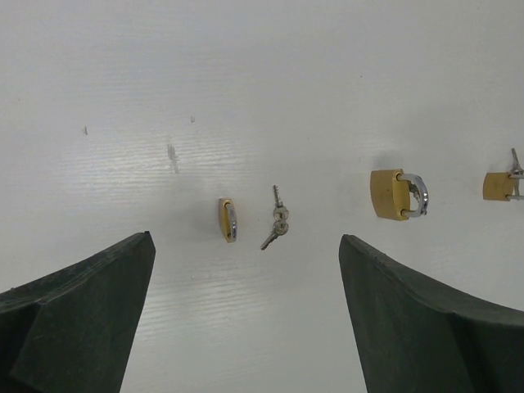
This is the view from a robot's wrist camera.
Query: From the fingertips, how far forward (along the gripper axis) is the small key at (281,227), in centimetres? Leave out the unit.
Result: 11.4
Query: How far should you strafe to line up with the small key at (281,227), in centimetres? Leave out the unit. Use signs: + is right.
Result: 2.5
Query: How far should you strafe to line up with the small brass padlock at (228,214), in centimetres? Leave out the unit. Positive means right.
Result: -2.1
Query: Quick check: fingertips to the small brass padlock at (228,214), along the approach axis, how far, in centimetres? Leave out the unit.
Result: 9.8
